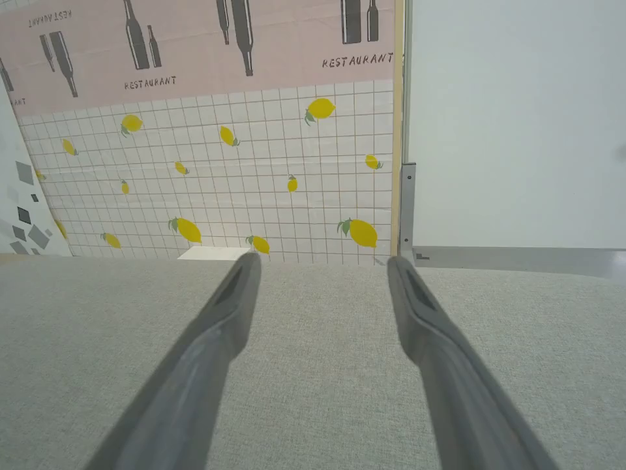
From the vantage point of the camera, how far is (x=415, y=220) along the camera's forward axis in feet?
3.604

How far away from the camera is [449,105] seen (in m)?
0.939

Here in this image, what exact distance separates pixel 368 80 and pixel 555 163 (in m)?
0.623

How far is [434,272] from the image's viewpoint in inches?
17.16

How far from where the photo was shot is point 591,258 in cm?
102.3

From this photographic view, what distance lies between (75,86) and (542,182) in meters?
1.468

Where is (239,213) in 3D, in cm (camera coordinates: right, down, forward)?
(-23.4, -7.0, 103.0)

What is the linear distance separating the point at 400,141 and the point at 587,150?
0.574 meters

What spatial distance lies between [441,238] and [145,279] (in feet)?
3.079

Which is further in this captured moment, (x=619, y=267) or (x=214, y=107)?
(x=619, y=267)

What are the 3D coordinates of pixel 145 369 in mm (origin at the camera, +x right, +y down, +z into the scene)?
(-155, 124, 295)

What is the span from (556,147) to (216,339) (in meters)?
1.151

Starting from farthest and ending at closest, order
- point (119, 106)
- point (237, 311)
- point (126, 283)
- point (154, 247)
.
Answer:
point (154, 247) → point (119, 106) → point (126, 283) → point (237, 311)

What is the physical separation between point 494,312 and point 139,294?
43.0 cm

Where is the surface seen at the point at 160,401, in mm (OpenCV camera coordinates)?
(-30, 33, 63)

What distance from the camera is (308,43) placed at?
2.596ft

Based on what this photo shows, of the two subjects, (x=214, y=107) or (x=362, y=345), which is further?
(x=214, y=107)

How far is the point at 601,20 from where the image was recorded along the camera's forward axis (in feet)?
2.570

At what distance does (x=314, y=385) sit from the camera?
264mm

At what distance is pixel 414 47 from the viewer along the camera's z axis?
0.888 meters

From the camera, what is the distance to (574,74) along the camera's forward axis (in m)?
0.842

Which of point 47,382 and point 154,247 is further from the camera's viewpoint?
point 154,247

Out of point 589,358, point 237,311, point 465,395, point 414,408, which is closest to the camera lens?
point 465,395
